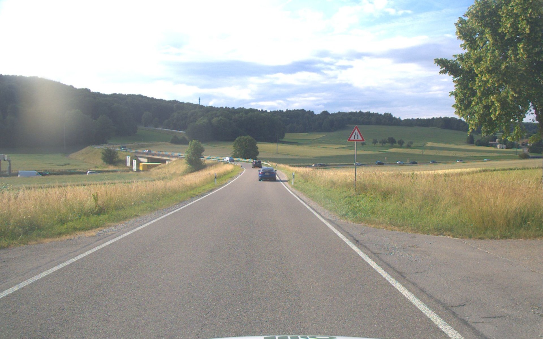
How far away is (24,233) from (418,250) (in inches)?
346

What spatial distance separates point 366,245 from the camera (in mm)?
9102

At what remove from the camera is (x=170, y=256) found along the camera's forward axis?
26.1 feet

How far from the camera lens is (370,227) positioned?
12.1m

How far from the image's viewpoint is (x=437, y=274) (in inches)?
267

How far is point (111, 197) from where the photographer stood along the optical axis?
55.6 ft

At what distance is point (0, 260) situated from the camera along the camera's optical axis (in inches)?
307

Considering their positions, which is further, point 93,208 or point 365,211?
point 365,211

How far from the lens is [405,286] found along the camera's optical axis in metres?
5.95

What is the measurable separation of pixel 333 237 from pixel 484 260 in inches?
129

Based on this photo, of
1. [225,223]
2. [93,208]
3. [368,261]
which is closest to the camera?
[368,261]

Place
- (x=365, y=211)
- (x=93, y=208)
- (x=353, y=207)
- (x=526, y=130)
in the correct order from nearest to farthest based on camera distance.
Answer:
(x=93, y=208)
(x=365, y=211)
(x=353, y=207)
(x=526, y=130)

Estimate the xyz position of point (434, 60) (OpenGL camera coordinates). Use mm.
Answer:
(6956, 4475, -20061)

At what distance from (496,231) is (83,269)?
8586 millimetres

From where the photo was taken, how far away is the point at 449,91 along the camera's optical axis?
813 inches

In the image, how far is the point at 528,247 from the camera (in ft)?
29.3

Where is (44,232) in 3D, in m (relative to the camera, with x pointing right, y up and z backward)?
(-5.41, -1.47, -10.69)

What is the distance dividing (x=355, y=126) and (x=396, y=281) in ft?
52.9

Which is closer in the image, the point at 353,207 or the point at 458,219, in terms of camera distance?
the point at 458,219

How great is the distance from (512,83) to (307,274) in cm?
1410

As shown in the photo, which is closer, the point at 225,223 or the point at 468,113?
the point at 225,223

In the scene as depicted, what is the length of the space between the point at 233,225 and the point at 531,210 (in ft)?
23.9

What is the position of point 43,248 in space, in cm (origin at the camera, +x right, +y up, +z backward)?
(-452, -152, -889)
